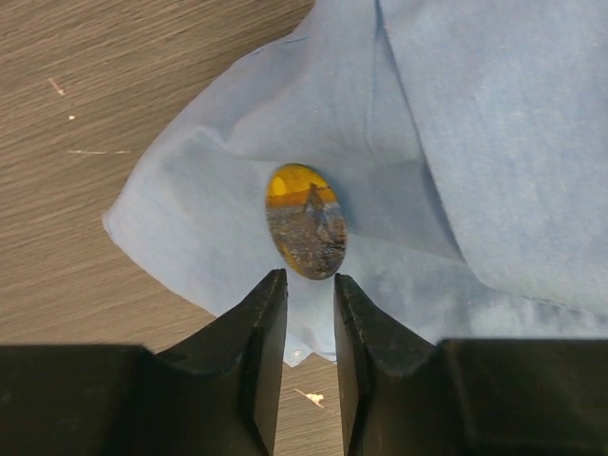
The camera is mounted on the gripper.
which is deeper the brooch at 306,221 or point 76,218 point 76,218
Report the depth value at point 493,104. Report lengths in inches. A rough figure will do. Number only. 3
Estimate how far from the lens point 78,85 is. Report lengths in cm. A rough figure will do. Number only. 23
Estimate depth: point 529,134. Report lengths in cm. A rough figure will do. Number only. 8
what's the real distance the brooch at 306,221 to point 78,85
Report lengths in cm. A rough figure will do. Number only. 17
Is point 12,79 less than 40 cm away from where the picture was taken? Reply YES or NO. YES.
